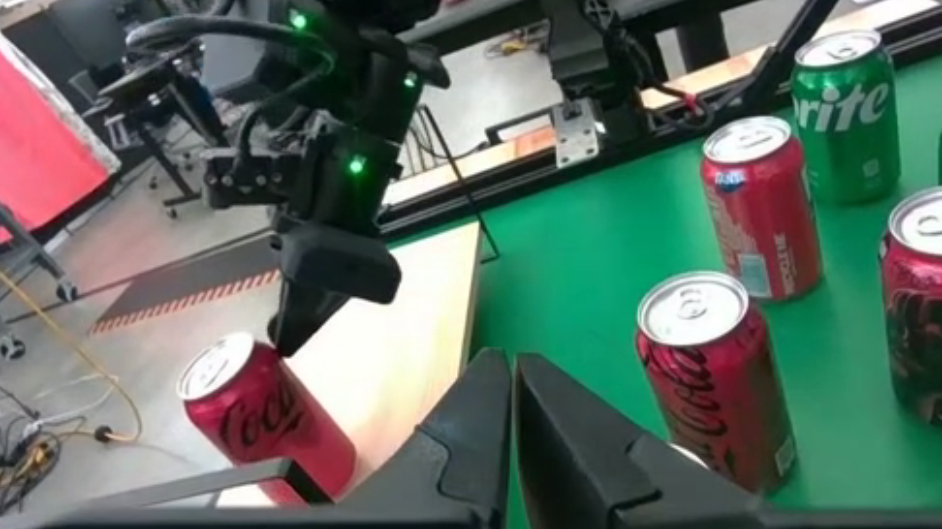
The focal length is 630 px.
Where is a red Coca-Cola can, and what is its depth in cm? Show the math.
Pixel: (251, 407)
Edges: (231, 459), (307, 390)
Size in pixels = sqrt((307 - 231)^2 + (459 - 390)^2) = 103 px
Physical size ≈ 6.3 cm
Depth = focal length * physical size / size in pixels = 630 * 6.3 / 103 = 38.5 cm
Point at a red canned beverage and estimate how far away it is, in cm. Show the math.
Pixel: (704, 338)
Edges: (659, 408), (774, 363)
Size in pixels = sqrt((774 - 659)^2 + (408 - 363)^2) = 123 px
Physical size ≈ 6.2 cm
Depth = focal length * physical size / size in pixels = 630 * 6.2 / 123 = 31.8 cm
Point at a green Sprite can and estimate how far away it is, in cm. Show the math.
Pixel: (846, 74)
Edges: (837, 34), (854, 202)
Size in pixels = sqrt((854 - 837)^2 + (202 - 34)^2) = 169 px
Physical size ≈ 12.9 cm
Depth = focal length * physical size / size in pixels = 630 * 12.9 / 169 = 48.1 cm
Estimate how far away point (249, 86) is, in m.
0.32
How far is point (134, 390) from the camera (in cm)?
272.4
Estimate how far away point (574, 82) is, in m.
0.66
